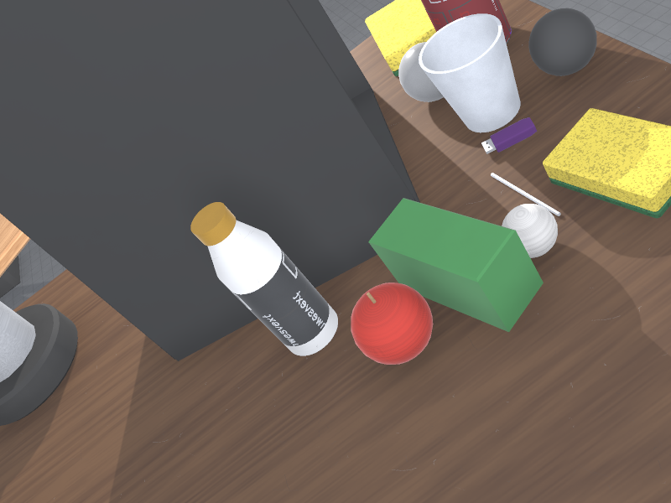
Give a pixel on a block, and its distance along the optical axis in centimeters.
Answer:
(459, 261), 50.2 centimeters

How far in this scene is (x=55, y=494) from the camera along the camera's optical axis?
25.77 inches

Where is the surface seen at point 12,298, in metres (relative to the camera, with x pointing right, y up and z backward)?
(-1.047, -0.151, -2.428)

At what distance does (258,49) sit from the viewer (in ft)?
1.652

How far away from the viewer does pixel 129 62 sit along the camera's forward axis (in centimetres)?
49.4

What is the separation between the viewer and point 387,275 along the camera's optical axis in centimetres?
62.0

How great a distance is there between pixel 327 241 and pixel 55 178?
0.710 ft

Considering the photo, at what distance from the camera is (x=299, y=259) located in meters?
0.630

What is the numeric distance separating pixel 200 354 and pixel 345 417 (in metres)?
0.183

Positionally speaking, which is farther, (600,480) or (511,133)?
(511,133)

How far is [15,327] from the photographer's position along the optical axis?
2.454ft

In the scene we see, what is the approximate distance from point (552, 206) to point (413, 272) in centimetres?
12.3

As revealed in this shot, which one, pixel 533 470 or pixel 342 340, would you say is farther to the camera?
pixel 342 340

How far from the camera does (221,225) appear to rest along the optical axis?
522mm

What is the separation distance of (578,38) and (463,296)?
25.7 cm

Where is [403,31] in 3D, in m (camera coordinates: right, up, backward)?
(0.072, 0.235, -0.801)

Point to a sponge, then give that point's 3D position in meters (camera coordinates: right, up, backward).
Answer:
(616,161), at (0.202, 0.065, -0.540)

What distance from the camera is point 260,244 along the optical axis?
1.783 feet

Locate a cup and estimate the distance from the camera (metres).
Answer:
(477,80), 0.621 metres

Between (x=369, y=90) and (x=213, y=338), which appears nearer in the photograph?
(x=213, y=338)
